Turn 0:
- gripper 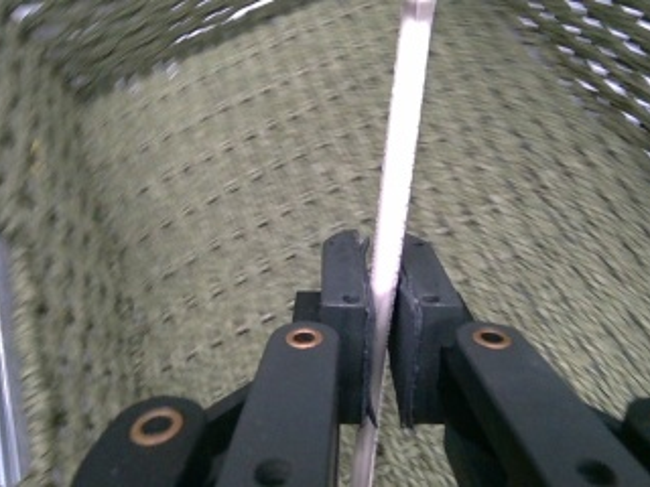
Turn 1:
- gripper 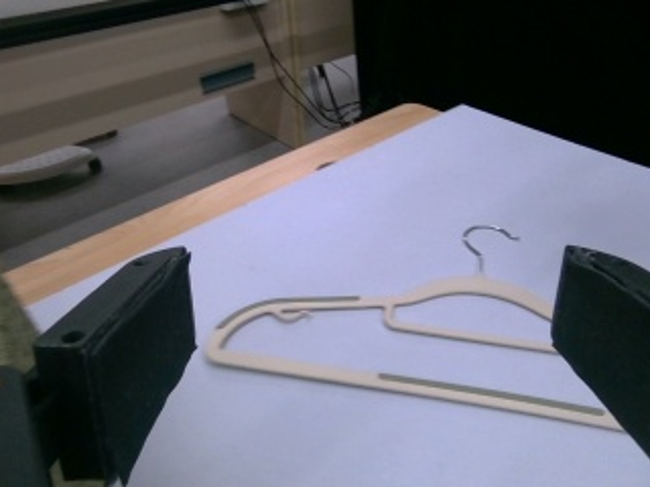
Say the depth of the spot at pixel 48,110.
125 cm or so.
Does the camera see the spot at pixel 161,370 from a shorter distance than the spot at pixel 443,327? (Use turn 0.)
no
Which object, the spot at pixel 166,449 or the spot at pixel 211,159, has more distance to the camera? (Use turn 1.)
It's the spot at pixel 211,159.
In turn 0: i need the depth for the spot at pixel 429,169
About 22 cm.
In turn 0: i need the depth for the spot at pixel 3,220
About 15 cm from the camera.
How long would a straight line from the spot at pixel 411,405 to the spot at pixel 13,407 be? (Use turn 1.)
Approximately 28 cm.
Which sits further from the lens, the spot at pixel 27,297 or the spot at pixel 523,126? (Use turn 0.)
The spot at pixel 523,126 is further away.
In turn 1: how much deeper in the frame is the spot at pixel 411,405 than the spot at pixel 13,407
Approximately 25 cm.
